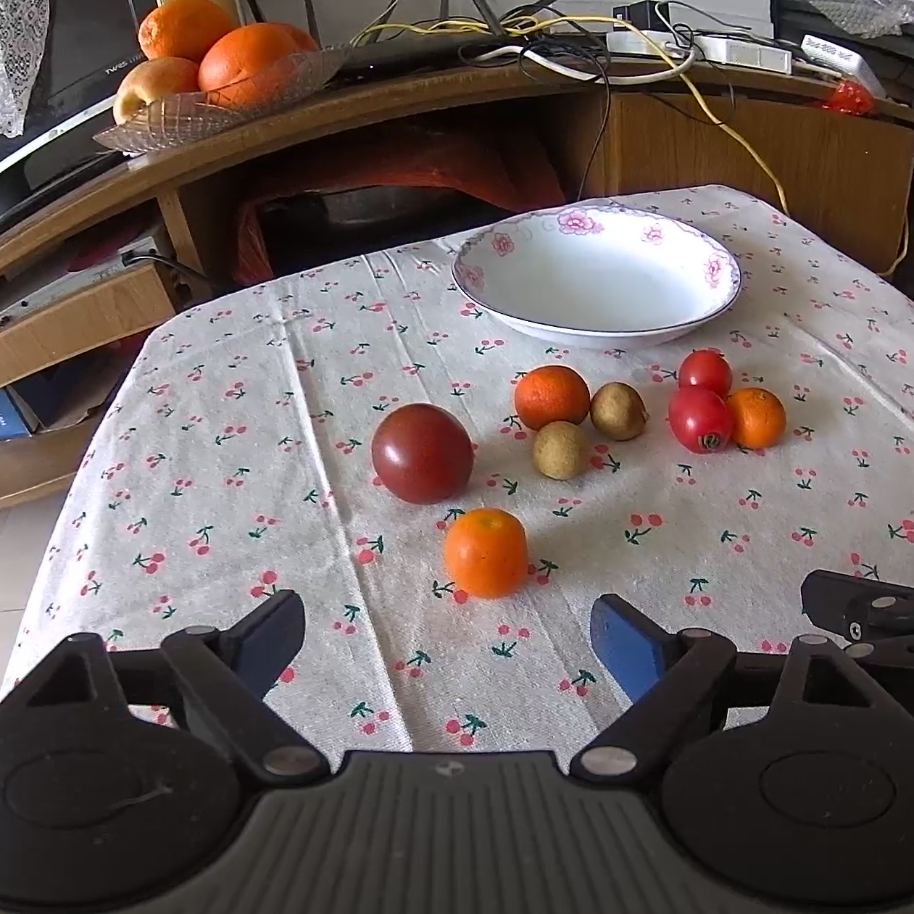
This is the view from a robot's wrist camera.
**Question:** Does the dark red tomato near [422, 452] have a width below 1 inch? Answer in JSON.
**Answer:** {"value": false}

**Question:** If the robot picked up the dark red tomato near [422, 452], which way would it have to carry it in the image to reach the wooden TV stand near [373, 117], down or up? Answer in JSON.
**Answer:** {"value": "up"}

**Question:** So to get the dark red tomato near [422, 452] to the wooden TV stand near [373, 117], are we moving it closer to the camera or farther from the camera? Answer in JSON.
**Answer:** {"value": "farther"}

